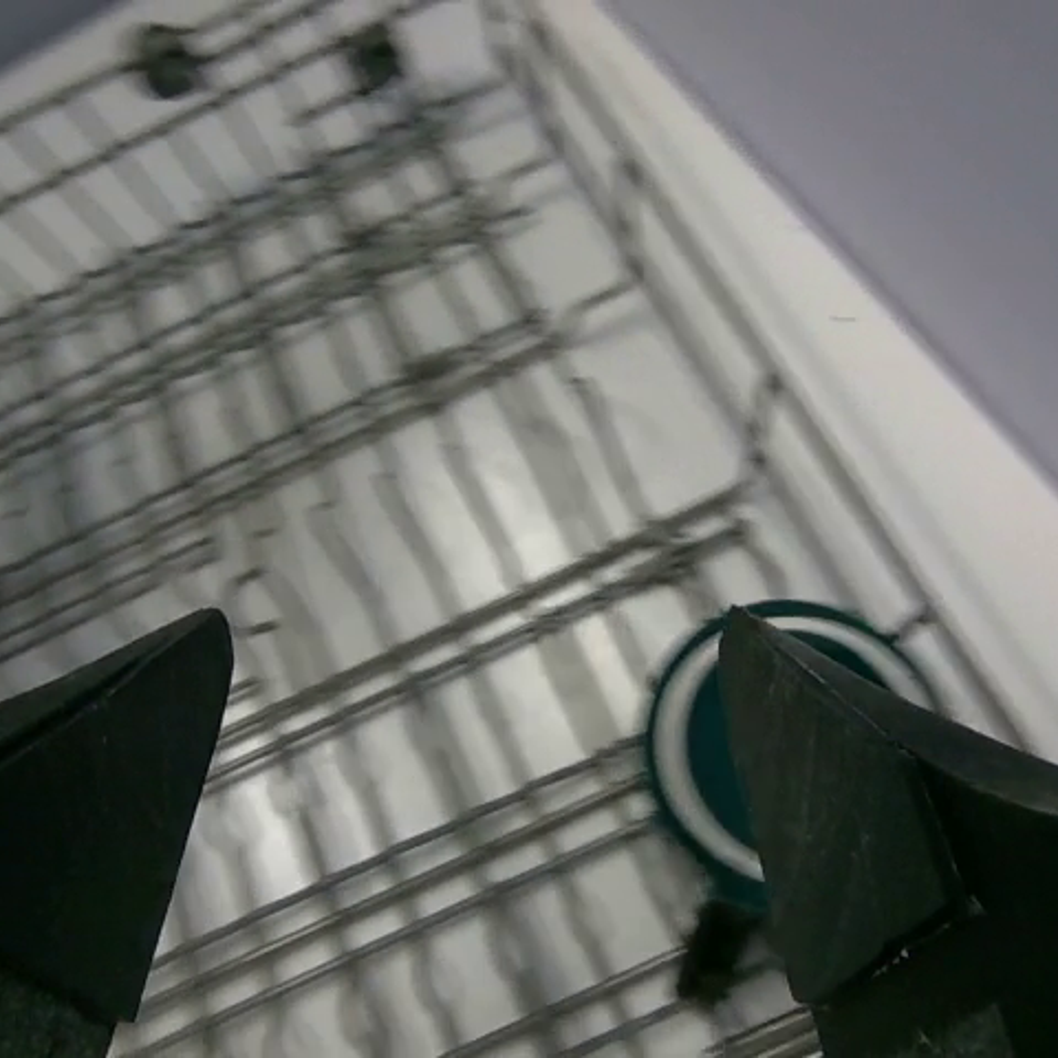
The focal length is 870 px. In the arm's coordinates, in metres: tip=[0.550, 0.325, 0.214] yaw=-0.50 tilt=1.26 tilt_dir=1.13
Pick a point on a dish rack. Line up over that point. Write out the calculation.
Dish rack: pixel (331, 336)
Where the gripper would land: (583, 762)
Offset right in the picture ≈ -0.115 m
Offset up in the picture ≈ 0.199 m
Picture right, in the arm's axes = (cos(yaw), sin(yaw)) = (cos(-0.50), sin(-0.50)) = (0.878, -0.479)
Picture up, in the arm's axes = (-sin(yaw), cos(yaw)) = (0.479, 0.878)
Move = offset right × picture right + offset up × picture up = -0.115 × (0.878, -0.479) + 0.199 × (0.479, 0.878) = (-0.006, 0.230) m
Goal = tip + move = (0.550, 0.325) + (-0.006, 0.230) = (0.544, 0.555) m
Length of the move = √((-0.006)² + 0.230²) = 0.230 m
Lined up before the move (within 0.02 m)? 0.230 ≥ 0.02, so no
